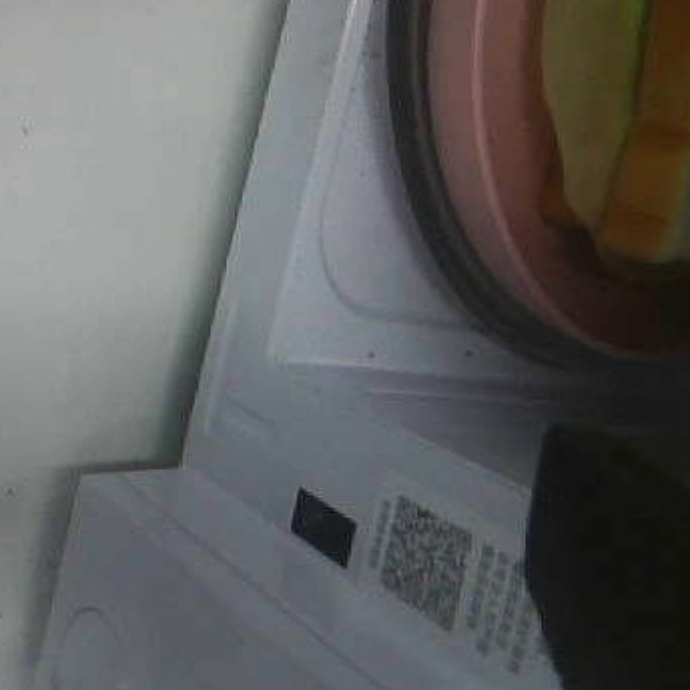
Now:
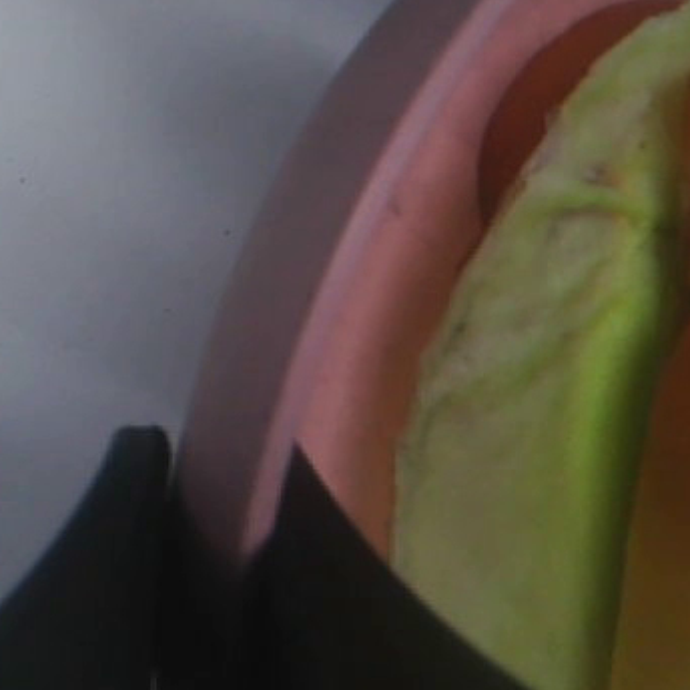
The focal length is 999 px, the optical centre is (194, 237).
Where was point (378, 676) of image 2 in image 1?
on the gripper
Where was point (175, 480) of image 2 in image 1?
on the gripper
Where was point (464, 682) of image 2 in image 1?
on the gripper
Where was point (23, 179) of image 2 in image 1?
out of view
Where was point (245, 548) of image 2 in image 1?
on the gripper
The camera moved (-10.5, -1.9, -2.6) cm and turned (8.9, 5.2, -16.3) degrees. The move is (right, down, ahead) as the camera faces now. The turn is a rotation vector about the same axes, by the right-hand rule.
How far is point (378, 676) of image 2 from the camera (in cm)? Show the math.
Match in image 1: it moves with the camera, so can't triangulate
Depth ≈ 6.9 cm
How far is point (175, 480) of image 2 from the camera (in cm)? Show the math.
Match in image 1: it moves with the camera, so can't triangulate
Depth ≈ 10.0 cm
